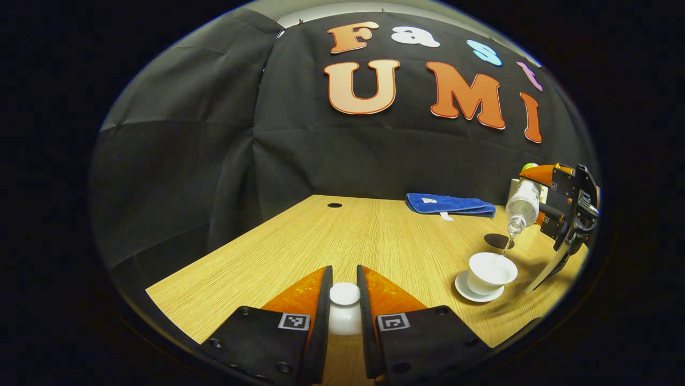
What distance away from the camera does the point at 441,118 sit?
0.558 meters

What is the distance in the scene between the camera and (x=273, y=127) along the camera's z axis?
0.686 metres

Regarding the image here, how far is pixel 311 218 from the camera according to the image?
559 millimetres

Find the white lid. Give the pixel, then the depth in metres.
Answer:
[344, 305], 0.092 metres

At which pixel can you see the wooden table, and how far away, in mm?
(342, 236), 428 mm

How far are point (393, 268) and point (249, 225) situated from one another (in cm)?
70.8

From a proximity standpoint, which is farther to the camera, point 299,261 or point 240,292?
point 299,261

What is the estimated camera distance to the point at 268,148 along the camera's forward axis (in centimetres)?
72.2

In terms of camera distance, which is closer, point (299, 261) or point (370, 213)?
point (299, 261)

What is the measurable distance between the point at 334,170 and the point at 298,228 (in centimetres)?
39.6

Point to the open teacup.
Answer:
[491,272]

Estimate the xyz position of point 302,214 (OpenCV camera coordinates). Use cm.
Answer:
(-14.4, 7.1, 59.5)

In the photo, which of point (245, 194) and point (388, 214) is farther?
point (245, 194)

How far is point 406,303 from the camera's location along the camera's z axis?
3.19 inches

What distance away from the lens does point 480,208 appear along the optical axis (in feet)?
1.704

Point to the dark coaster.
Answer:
[497,240]

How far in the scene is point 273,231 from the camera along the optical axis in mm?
428

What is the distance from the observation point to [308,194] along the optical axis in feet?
2.746

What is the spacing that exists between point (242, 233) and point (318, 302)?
747mm

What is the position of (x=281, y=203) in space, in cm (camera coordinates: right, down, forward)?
(-31.3, 4.0, 84.5)

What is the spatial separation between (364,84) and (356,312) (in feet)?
2.659
